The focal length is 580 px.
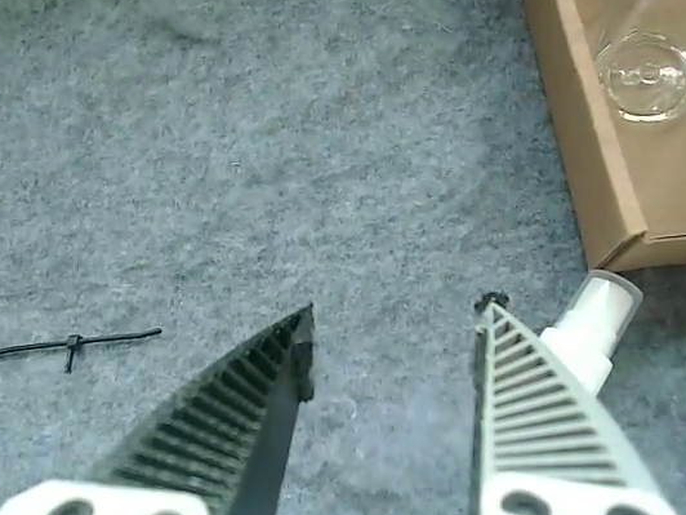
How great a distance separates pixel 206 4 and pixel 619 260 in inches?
7.66

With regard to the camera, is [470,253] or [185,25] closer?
[470,253]

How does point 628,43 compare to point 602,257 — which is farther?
point 628,43

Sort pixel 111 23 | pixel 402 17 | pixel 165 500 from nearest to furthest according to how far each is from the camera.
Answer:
pixel 165 500 < pixel 402 17 < pixel 111 23

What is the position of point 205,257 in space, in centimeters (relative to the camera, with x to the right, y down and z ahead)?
(-5.2, 0.0, 22.0)

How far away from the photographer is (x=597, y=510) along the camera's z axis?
0.075 meters

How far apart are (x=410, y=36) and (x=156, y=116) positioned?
0.358ft

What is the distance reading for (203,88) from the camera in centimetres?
24.0

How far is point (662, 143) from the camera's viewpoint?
0.203 meters

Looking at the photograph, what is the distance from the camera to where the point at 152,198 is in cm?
23.0

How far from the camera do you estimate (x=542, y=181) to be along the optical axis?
0.682ft

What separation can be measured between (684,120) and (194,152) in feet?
0.593

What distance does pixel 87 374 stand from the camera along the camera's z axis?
8.49 inches

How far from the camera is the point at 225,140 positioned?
0.760 ft

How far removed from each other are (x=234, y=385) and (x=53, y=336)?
0.146 m

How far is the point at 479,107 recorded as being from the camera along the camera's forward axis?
0.218m

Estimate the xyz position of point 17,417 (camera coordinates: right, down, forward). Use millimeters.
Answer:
(-121, 59, 216)

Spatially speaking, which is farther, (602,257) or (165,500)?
(602,257)

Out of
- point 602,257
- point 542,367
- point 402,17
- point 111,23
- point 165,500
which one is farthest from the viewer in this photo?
point 111,23

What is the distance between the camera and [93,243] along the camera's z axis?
229 millimetres

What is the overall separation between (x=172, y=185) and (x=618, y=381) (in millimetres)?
175

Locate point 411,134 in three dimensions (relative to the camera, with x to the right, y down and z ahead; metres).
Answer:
(0.026, -0.046, 0.220)

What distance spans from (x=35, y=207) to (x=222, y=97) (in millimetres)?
90
